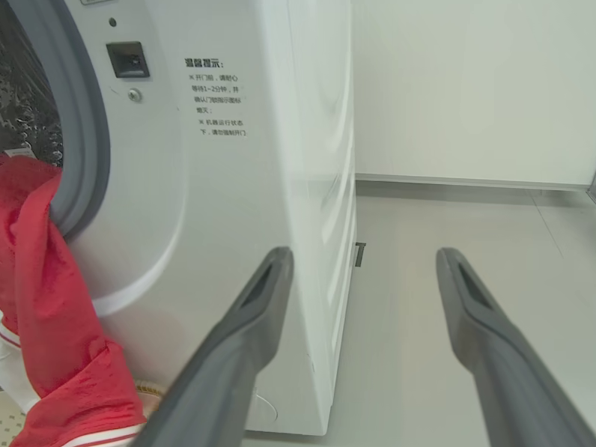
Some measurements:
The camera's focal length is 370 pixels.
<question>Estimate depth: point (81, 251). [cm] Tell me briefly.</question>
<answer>The distance between the lens and point (81, 251) is 35.2 cm.</answer>
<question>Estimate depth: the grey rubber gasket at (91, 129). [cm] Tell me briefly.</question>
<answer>The distance between the lens and the grey rubber gasket at (91, 129) is 27.6 cm.</answer>
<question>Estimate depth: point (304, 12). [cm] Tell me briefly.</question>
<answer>The distance between the lens and point (304, 12) is 28.3 cm.</answer>
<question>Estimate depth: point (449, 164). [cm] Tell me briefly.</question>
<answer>The distance between the lens and point (449, 164) is 84.7 cm.</answer>
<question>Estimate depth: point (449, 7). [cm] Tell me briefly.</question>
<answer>The distance between the lens and point (449, 7) is 67.5 cm.</answer>
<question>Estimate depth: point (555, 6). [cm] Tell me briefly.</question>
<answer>The distance between the lens and point (555, 6) is 62.3 cm.</answer>
